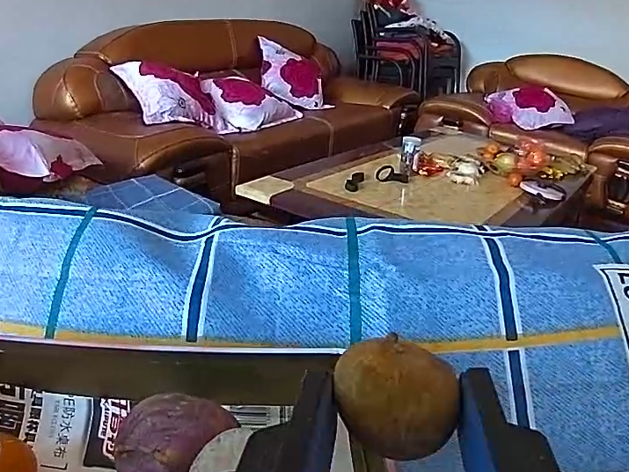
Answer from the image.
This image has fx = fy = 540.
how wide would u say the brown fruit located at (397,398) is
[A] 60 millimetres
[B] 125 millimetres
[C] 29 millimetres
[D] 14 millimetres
C
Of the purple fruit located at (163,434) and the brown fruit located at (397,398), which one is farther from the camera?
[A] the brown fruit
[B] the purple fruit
B
